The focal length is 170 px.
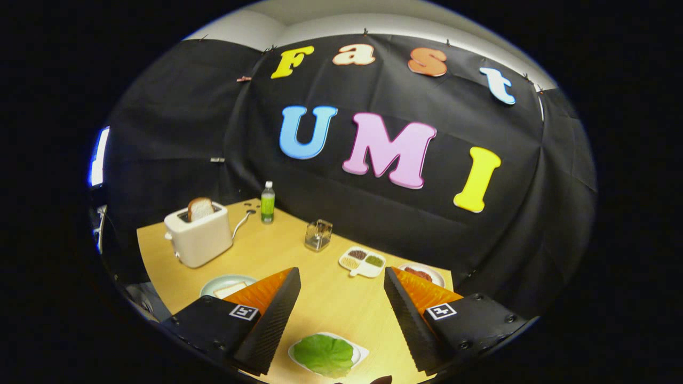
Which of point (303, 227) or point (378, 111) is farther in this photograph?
point (303, 227)

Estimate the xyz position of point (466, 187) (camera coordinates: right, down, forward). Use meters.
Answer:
(0.495, -0.055, 0.599)

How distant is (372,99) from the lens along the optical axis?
2.101ft

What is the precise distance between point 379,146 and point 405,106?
0.236 meters

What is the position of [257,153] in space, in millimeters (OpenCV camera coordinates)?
(-540, -316, 936)

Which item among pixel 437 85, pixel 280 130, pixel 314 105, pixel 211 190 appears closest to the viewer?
pixel 437 85

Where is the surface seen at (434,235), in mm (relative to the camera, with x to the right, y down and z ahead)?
(389, 185, 691)

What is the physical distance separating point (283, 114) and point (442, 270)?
1.176 meters

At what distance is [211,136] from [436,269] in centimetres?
152.4

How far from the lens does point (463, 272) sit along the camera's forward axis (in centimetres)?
67.9

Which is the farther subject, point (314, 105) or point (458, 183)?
point (314, 105)

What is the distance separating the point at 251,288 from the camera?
3.73 inches

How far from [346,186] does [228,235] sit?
54.1cm

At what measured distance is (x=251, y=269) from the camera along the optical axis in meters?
0.456

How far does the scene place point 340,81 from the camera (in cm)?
66.5

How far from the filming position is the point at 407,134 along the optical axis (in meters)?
0.630

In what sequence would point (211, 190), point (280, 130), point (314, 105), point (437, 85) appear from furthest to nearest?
point (211, 190) → point (280, 130) → point (314, 105) → point (437, 85)

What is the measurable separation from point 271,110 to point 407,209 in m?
0.963

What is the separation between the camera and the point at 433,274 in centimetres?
54.3

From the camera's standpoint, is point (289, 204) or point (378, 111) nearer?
point (378, 111)

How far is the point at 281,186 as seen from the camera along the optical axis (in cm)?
92.1

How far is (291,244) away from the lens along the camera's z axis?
0.656 m

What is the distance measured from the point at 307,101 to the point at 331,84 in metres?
0.163
